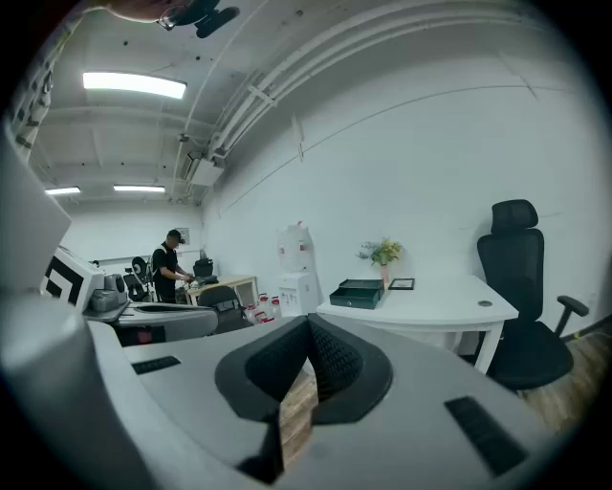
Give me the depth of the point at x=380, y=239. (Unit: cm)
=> 104.9 cm
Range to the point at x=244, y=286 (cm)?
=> 241.3 cm
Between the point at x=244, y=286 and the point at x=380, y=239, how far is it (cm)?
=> 230.7 cm
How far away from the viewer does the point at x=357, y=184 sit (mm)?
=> 1127 mm
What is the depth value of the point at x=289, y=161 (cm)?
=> 158.6 cm
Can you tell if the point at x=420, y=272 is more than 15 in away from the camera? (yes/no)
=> yes
